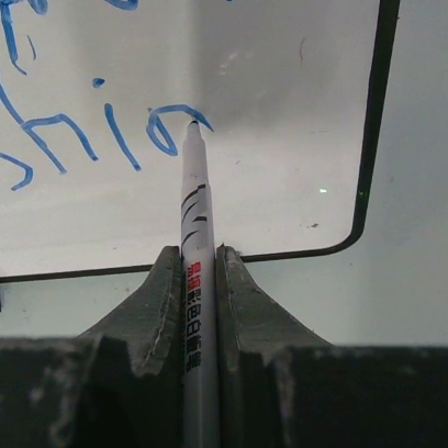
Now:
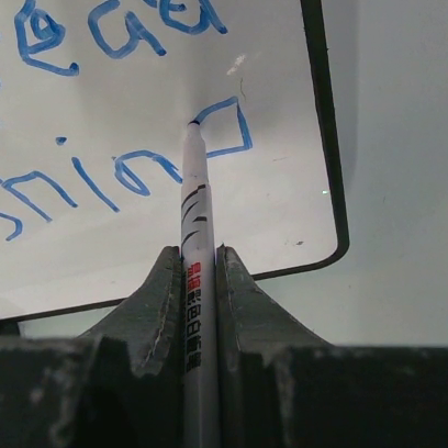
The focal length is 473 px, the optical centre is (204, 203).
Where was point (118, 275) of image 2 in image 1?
[121, 241]
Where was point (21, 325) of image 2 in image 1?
[3, 288]
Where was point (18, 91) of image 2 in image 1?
[65, 19]
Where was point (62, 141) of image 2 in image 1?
[99, 83]
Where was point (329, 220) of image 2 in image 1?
[350, 202]
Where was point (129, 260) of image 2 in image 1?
[136, 226]
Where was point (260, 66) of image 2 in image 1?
[327, 26]
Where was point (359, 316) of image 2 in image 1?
[355, 308]
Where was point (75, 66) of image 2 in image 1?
out of view
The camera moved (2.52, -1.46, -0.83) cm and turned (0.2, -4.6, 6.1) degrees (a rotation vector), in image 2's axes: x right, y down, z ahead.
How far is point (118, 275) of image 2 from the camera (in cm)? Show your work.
Match in image 1: (121, 241)
Lens distortion: small
With the camera's turn undone = (121, 241) rotated by (-0.2, 4.6, -6.1) degrees = (164, 249)
Disparity in x = 164 - 118 = 46 px
Pixels from centre = 164 - 204 = -40 px
Depth = (focal length × move right - pixels from centre × move ahead) / disparity = (473 × 2.52 - (-40) × (-0.83)) / 46 = (1191.96 - 33.2) / 46 = 1158.76 / 46 = 25.2 cm
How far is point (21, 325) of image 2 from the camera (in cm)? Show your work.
Match in image 1: (3, 288)
Lens distortion: small
With the camera's turn undone = (3, 288) rotated by (-0.2, 4.6, -6.1) degrees = (56, 306)
Disparity in x = 56 - 21 = 35 px
Pixels from centre = 56 - 204 = -148 px
Depth = (focal length × move right - pixels from centre × move ahead) / disparity = (473 × 2.52 - (-148) × (-0.83)) / 35 = (1191.96 - 122.84) / 35 = 1069.12 / 35 = 30.5 cm
